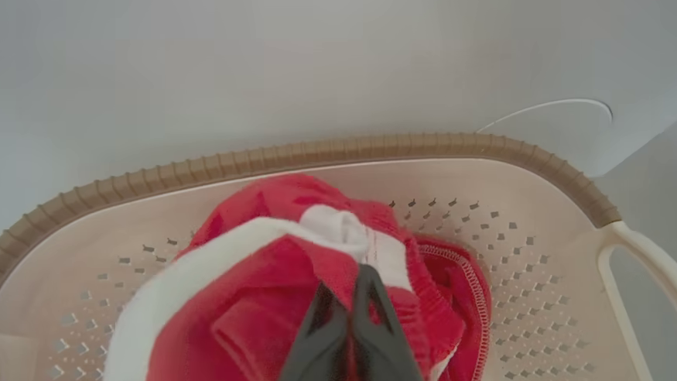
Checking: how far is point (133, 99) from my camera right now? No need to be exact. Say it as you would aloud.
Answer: fifteen centimetres
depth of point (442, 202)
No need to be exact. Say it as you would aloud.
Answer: nineteen centimetres
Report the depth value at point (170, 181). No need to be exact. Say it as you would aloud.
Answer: eighteen centimetres
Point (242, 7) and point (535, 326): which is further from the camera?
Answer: point (535, 326)
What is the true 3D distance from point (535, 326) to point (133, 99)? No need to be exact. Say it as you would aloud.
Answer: twenty-one centimetres
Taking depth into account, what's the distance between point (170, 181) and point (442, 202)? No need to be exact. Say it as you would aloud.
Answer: thirteen centimetres
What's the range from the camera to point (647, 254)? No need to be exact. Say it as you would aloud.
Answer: twelve centimetres
